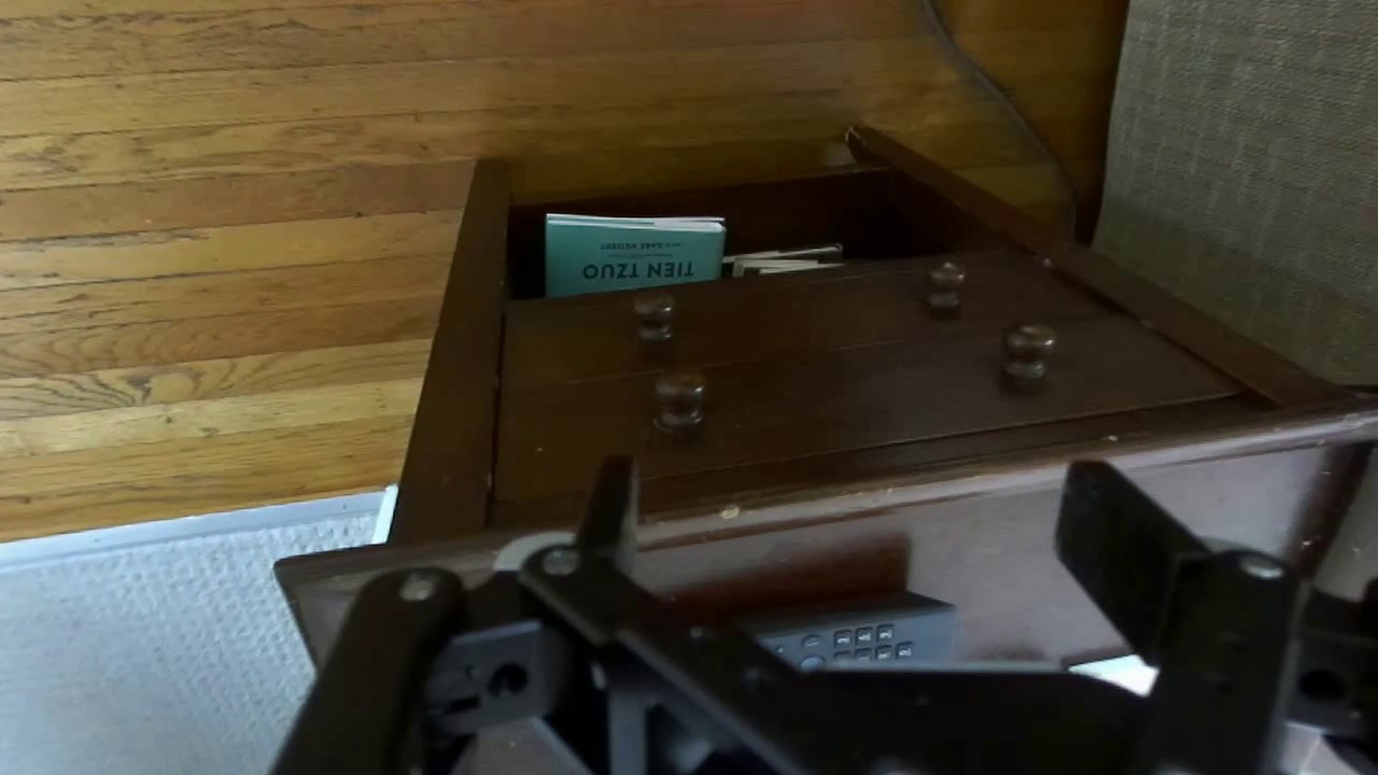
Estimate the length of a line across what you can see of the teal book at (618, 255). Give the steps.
True size: about 16.3 cm
Edges: (544, 255), (722, 255)
Size in pixels = 722 - 544 = 178 px
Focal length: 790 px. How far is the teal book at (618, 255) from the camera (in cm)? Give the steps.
Distance from the camera = focal length * true size / size in pixels = 790 * 16.3 / 178 = 72.3 cm
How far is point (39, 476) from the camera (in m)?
0.976
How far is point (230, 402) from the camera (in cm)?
97.2
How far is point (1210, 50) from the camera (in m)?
0.758
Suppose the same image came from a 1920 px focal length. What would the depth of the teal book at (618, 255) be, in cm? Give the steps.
Distance from the camera = focal length * true size / size in pixels = 1920 * 16.3 / 178 = 175.8 cm
